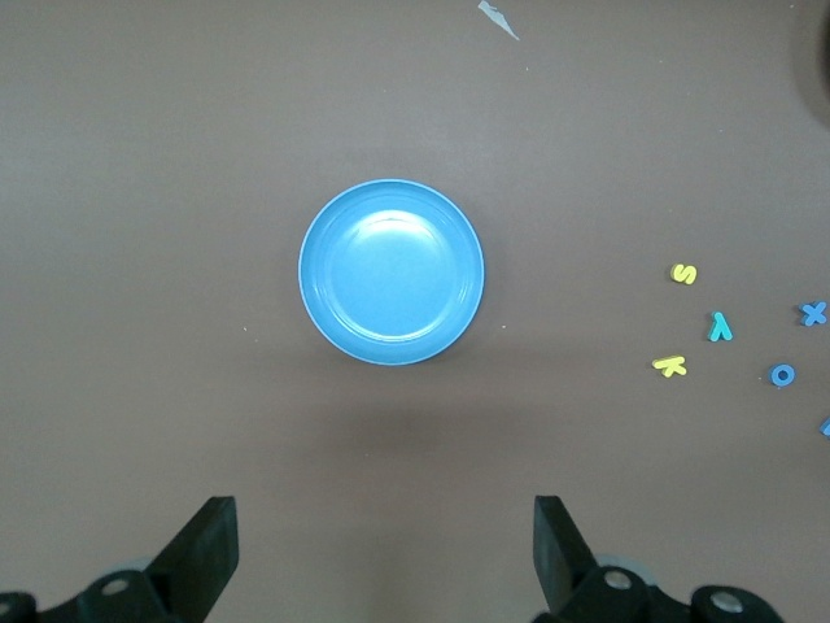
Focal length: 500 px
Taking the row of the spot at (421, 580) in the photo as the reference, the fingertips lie above it.
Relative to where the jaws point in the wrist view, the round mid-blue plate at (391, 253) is 9.7 cm up.
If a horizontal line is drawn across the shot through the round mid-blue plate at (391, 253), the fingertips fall below it.
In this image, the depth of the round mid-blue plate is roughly 54.9 cm.
